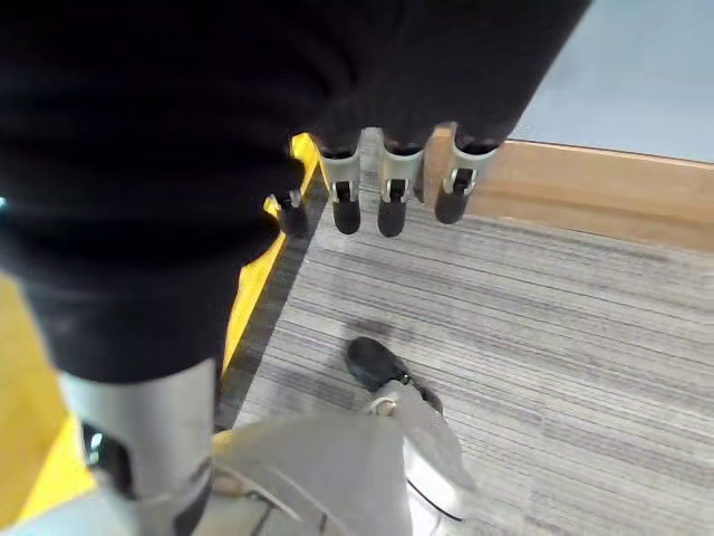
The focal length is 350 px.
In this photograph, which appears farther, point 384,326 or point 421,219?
point 421,219

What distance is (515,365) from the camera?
0.562 meters

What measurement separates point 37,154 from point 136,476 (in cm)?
5.7

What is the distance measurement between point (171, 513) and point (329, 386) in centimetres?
51.5

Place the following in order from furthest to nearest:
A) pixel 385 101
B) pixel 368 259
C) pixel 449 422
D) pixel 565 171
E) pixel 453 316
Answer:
1. pixel 368 259
2. pixel 453 316
3. pixel 449 422
4. pixel 565 171
5. pixel 385 101

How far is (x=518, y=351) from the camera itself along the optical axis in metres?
0.568

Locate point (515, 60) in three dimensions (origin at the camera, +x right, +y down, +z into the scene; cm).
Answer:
(3.9, -5.0, 7.9)

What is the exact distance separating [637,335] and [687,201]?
0.207 metres

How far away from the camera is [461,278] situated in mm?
613

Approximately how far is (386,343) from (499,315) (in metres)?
0.192

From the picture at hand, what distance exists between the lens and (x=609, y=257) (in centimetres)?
58.8

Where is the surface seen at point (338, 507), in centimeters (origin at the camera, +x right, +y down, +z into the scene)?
(-0.1, 8.9, 14.2)

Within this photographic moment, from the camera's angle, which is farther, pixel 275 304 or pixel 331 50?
pixel 275 304

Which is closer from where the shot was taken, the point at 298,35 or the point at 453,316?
the point at 298,35

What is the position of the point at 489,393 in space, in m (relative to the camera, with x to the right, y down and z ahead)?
(0.235, 0.171, 0.556)

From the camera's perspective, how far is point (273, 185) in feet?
0.221

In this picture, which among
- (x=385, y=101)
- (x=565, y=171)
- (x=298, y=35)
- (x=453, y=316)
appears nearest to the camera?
(x=298, y=35)

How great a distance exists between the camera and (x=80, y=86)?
42 millimetres

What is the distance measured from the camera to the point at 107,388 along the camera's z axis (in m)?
0.061

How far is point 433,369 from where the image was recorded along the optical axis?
1.894ft

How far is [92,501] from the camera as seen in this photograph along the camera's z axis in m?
0.102

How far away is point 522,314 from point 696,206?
0.264 m

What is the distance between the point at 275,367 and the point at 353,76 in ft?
1.911
